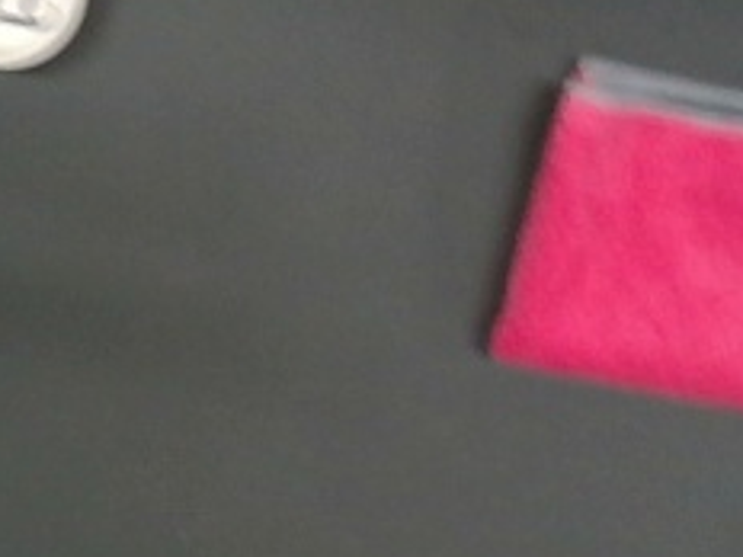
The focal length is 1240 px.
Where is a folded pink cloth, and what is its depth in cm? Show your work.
Position in the image: (677, 244)
Opposite edges: (639, 390), (720, 87)
Size in the image = √((720 - 639)² + (390 - 87)²) = 314 px
True size ≈ 12.1 cm
Depth = focal length × true size / size in the image = 1240 × 12.1 / 314 = 47.8 cm
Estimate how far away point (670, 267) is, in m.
0.48
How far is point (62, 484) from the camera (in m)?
0.53
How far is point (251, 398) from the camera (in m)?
0.52
